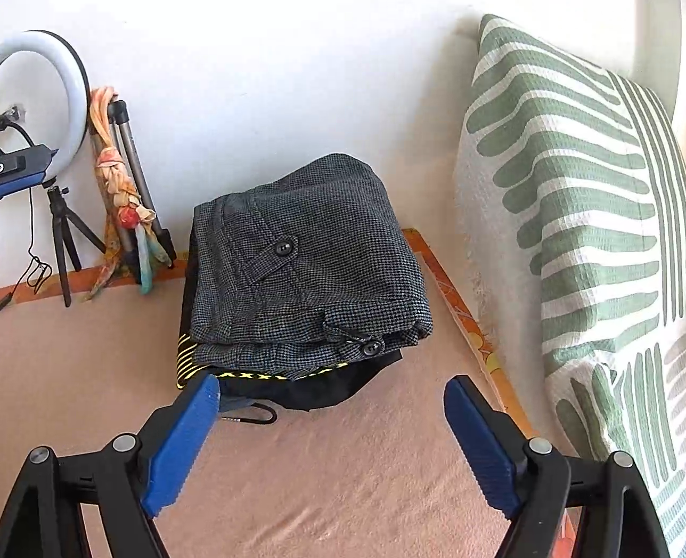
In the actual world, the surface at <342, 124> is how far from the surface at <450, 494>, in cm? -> Roughly 47.3 cm
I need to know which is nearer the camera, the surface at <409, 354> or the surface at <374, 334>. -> The surface at <374, 334>
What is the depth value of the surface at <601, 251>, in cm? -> Roughly 28.8 cm
